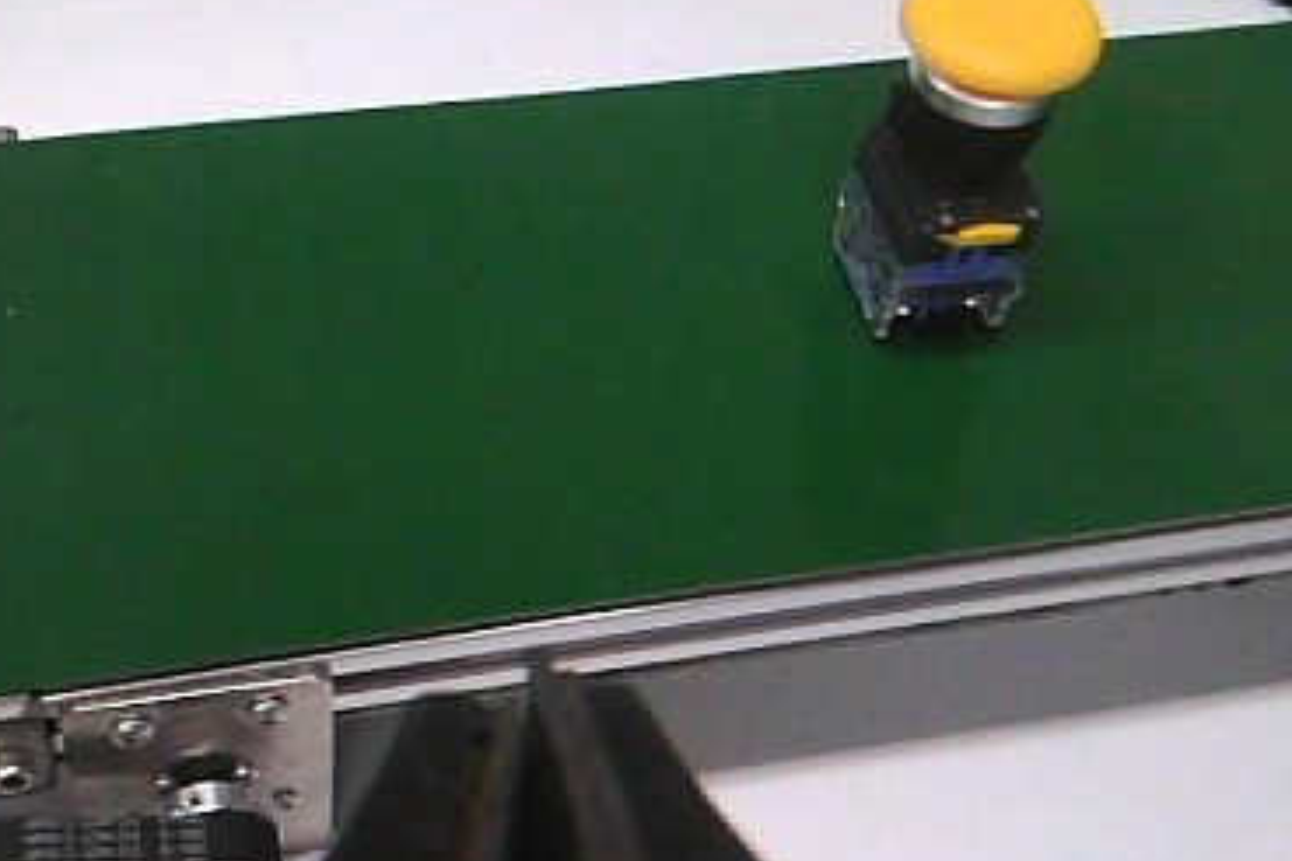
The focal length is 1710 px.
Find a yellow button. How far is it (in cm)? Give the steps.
Position in the image: (1006, 29)
Opposite edges: (901, 28), (1101, 28)
Span in pixels = 1101 - 901 = 200 px
True span ~ 3.7 cm
Distance = focal length * true span / span in pixels = 1710 * 3.7 / 200 = 31.6 cm
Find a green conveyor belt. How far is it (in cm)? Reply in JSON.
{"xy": [148, 400], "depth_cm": 35.3}
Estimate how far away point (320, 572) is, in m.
0.327
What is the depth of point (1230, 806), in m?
0.386
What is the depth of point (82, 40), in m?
0.532
